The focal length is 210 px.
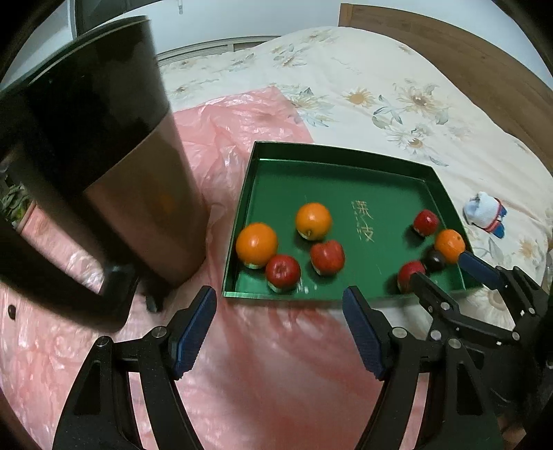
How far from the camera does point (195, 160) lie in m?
0.295

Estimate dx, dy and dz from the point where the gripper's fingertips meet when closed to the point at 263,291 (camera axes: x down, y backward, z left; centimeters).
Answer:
(2.0, -6.2, 1.3)

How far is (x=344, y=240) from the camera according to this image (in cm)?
22.8

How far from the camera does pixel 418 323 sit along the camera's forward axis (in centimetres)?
16.8

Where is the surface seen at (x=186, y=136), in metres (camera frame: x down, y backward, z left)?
(-0.174, -0.329, 0.164)

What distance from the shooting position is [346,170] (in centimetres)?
29.7

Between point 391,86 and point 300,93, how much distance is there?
0.272 m

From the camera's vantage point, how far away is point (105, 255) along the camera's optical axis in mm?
113

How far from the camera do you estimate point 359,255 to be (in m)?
0.218

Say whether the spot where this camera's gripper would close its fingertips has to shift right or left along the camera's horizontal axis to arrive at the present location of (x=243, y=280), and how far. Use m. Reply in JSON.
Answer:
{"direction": "left", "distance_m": 0.032}

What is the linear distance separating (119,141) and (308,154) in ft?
0.838

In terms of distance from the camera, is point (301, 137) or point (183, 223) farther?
point (301, 137)

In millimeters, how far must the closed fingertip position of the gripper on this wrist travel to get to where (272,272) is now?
48

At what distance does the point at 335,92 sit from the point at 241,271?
20.70 inches

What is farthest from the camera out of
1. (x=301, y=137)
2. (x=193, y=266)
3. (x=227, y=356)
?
(x=301, y=137)

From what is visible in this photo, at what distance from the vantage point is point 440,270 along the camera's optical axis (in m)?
0.191

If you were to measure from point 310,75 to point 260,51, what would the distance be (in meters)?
0.461

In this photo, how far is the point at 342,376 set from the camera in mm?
137

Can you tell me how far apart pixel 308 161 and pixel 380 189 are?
0.114 m

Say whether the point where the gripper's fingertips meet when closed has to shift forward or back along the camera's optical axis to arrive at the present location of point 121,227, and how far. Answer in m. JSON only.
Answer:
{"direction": "back", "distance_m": 0.019}

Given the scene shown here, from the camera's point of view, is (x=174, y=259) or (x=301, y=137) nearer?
(x=174, y=259)

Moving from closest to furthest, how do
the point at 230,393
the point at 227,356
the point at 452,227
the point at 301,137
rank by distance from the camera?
the point at 230,393, the point at 227,356, the point at 452,227, the point at 301,137

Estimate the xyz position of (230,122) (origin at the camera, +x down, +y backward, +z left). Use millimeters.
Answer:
(-193, -327, 82)

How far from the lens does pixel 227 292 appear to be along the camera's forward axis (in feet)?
0.522

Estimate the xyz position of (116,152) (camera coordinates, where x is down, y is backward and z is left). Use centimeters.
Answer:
(-4.3, -8.3, 8.6)

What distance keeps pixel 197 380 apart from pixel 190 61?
1.325 meters

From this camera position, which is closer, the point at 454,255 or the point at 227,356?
the point at 227,356
